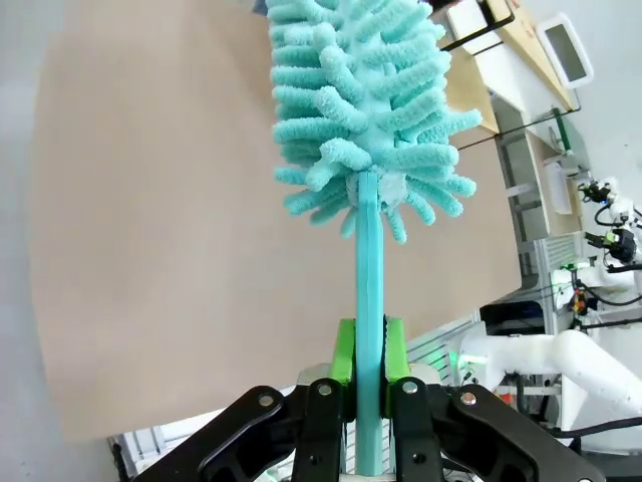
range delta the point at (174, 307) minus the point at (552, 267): -55.5 inches
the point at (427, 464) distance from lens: 2.9 inches
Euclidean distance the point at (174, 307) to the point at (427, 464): 14.9 inches
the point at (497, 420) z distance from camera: 3.4 inches
